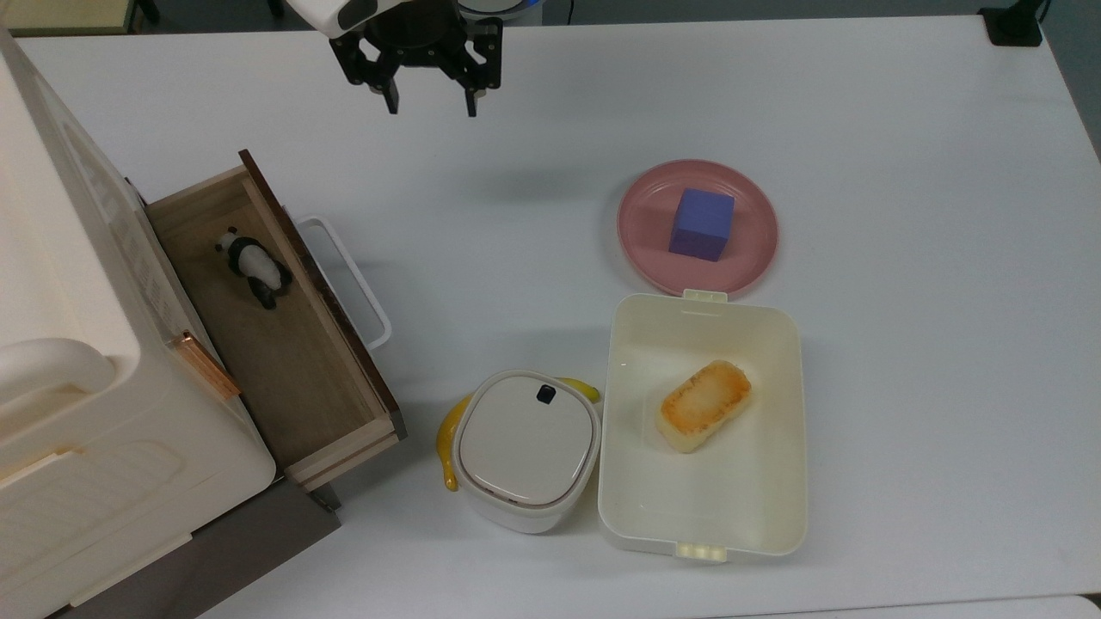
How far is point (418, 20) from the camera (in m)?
0.565
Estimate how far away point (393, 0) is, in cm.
52.9
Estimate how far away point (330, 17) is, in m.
0.509
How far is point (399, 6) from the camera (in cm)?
55.3
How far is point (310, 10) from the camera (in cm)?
50.8
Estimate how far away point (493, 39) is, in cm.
61.9
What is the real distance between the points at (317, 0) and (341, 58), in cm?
14.0
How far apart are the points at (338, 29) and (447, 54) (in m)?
0.129
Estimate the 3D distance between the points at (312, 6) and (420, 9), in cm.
8.2
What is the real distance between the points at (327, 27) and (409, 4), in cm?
7.0
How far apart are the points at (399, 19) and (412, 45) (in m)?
0.028
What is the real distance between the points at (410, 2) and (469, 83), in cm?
12.0
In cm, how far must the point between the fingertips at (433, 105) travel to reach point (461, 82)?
6.2
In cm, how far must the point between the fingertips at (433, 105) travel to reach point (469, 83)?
6.5
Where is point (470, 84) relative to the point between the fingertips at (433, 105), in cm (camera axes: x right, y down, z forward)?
3.9, -0.4, -5.2
